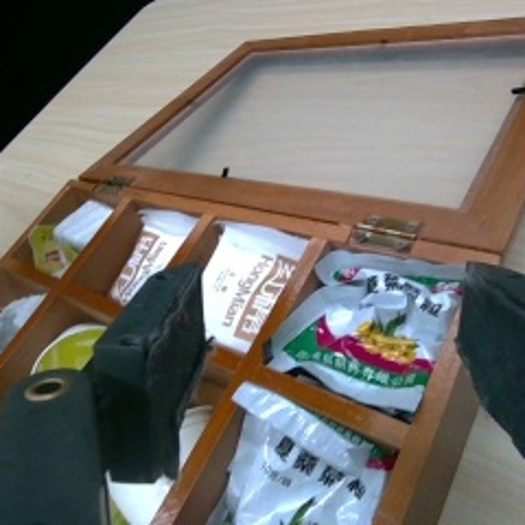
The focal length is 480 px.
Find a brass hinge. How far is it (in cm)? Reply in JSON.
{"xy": [386, 232], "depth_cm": 18.1}
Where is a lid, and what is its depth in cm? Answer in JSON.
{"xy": [386, 123], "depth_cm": 29.4}
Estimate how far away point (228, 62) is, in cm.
37.8
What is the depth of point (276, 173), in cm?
30.4
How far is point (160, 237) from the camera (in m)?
0.255
